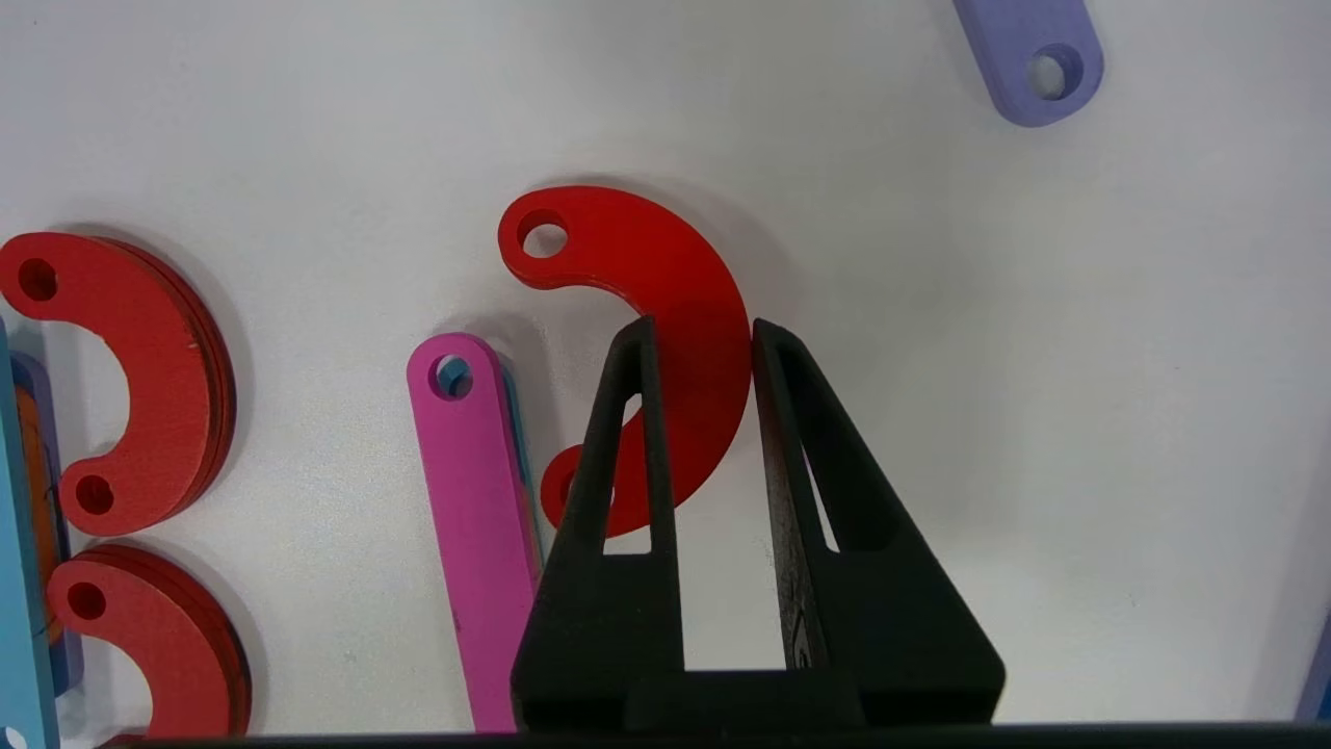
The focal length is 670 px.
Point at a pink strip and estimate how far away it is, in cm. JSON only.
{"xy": [464, 424], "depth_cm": 14.2}
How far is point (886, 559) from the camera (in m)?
0.078
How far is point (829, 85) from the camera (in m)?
0.135
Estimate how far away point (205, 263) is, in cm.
15.4
